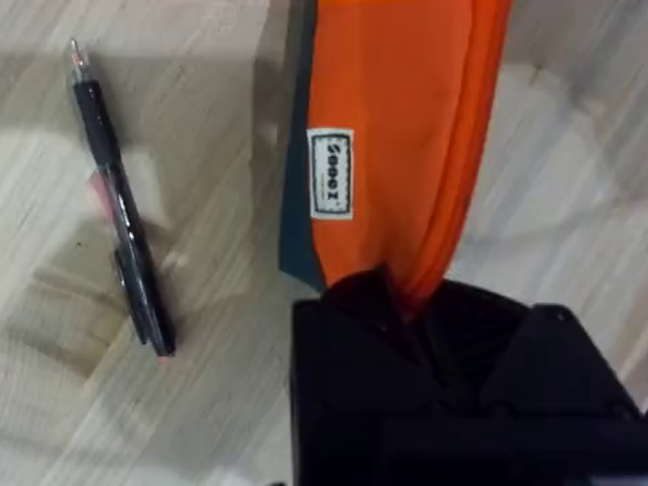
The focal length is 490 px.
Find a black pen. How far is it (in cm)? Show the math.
Location: (119, 215)
Endpoints: (71, 56), (162, 356)
Size in pixels = √((162 - 71)² + (356 - 56)²) = 313 px
Actual size ≈ 14.0 cm
Depth = focal length × actual size / size in pixels = 490 × 14.0 / 313 = 21.9 cm
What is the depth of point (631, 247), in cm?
33.1
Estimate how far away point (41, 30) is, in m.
0.206
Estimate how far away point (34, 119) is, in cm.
21.1
